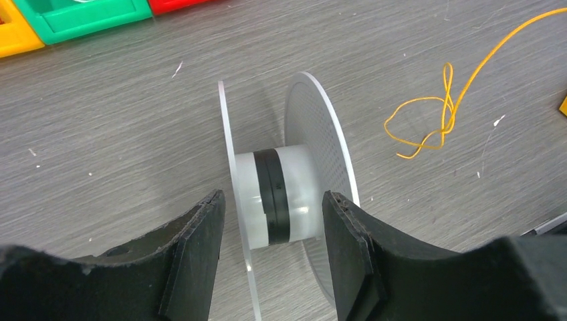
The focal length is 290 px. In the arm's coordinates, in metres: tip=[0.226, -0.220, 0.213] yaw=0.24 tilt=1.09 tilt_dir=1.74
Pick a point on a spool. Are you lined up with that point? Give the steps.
Spool: pixel (282, 176)
Spot straight below the gripper: (267, 203)
Gap right in the picture ~ 0.011 m
Gap up in the picture ~ 0.019 m
Picture right, in the arm's axes = (cos(yaw), sin(yaw)) = (cos(0.24), sin(0.24)) = (0.971, 0.238)
Picture up, in the arm's axes = (-sin(yaw), cos(yaw)) = (-0.238, 0.971)
Move = gap right * picture right + gap up * picture up = 0.011 * (0.971, 0.238) + 0.019 * (-0.238, 0.971) = (0.006, 0.021) m
Goal = tip + move = (0.226, -0.220) + (0.006, 0.021) = (0.232, -0.199) m
Distance to move = sqrt(0.006**2 + 0.021**2) = 0.022 m
Lined up (within 0.02 m)? 0.022 >= 0.02, so no
